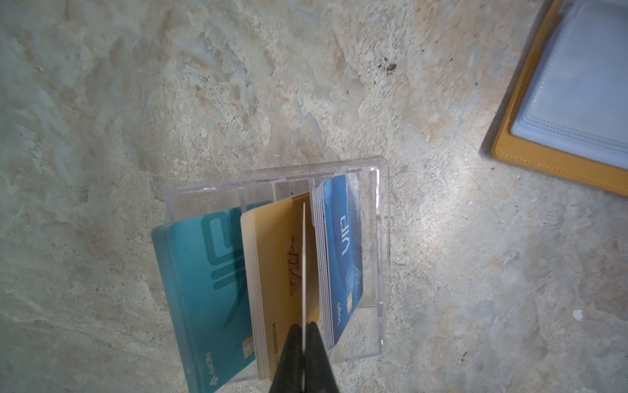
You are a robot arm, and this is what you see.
Where along the depth axis is point x=531, y=175, counting from the camera in cm?
14.6

Is point x=274, y=264 further away from the camera than point x=152, y=157? Reply YES or NO.
NO

Compare the depth of point x=145, y=216 and point x=342, y=15; which is closer to the camera?
point x=342, y=15

Estimate depth: point x=355, y=138. Give it in cm.
14.9

